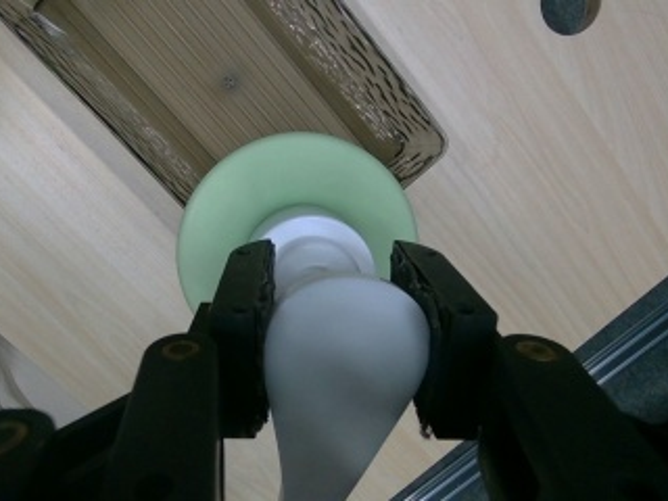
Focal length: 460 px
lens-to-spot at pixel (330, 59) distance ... 13.4 in
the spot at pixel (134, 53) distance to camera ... 12.5 in
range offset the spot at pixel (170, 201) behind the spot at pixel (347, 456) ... 10.2 in
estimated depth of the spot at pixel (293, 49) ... 13.2 in
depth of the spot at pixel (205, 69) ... 12.9 in
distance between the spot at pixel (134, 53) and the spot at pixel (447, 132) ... 9.7 in
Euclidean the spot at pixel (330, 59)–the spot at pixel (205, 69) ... 3.7 in
